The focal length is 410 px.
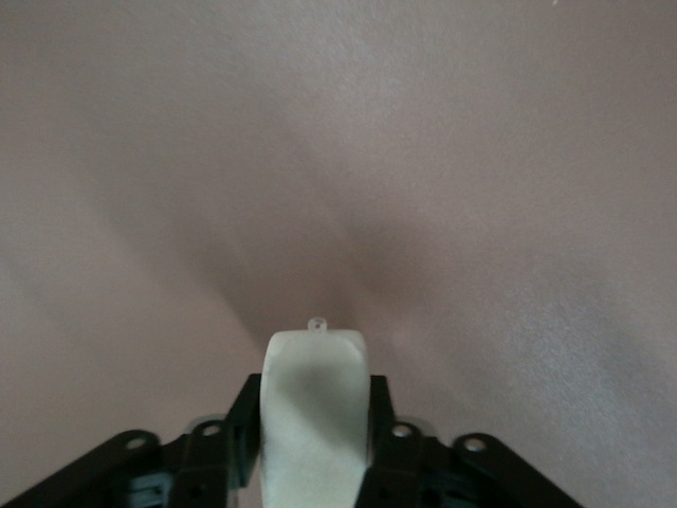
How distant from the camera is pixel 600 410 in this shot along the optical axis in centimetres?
17.5

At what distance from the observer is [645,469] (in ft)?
0.581

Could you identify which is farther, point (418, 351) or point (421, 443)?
point (418, 351)

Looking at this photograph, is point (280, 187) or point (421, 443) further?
point (280, 187)

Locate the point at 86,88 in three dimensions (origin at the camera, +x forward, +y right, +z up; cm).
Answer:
(18.4, -11.6, 7.7)

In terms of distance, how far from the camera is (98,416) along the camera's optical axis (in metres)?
0.222

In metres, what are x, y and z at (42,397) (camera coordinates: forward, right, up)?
(0.225, -0.166, -0.077)

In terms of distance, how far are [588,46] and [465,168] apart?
60 millimetres

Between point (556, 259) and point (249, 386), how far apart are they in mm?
130

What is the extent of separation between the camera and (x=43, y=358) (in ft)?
0.721

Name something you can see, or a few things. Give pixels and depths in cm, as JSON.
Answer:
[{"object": "bun", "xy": [313, 372], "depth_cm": 14.1}]

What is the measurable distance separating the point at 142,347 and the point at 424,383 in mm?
141

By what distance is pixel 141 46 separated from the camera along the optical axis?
0.176 metres

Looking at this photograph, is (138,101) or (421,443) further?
(138,101)

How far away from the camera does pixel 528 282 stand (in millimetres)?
169

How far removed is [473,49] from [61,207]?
20.0 cm

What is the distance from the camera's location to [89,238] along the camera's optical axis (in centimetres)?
20.0

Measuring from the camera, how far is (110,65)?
18.0 centimetres
